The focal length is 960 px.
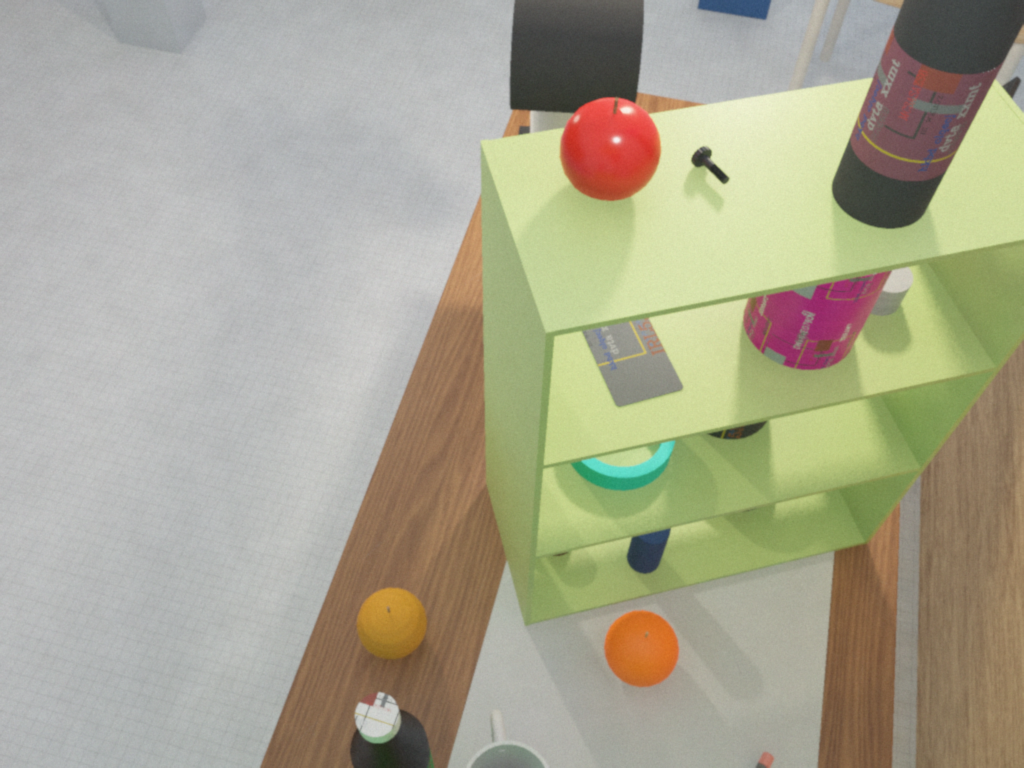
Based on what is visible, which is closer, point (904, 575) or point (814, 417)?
point (814, 417)

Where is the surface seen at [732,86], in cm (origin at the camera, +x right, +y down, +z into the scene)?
(55.0, -74.1, 238.6)

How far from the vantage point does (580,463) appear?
2.723 ft

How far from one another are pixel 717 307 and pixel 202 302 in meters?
1.467

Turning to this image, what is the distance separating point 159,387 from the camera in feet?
6.096

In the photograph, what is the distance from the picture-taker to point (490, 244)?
26.53 inches

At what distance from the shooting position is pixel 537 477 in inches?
26.92

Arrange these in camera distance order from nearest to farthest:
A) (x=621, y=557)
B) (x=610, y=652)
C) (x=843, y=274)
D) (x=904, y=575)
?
(x=843, y=274)
(x=610, y=652)
(x=621, y=557)
(x=904, y=575)

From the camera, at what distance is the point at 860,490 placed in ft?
3.184

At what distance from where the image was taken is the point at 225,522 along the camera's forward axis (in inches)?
66.90

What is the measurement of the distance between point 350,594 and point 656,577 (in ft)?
1.002

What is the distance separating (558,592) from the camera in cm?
94.8

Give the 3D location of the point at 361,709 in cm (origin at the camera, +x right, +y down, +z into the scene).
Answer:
(-10.4, 22.5, 66.2)

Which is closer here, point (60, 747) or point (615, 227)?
point (615, 227)

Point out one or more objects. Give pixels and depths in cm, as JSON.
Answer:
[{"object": "mug", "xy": [505, 750], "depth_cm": 77.7}, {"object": "card", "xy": [632, 361], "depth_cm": 72.2}]

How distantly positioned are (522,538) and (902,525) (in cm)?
113.7

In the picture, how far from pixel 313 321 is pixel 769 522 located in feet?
3.947

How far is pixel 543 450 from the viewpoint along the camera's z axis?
25.72 inches
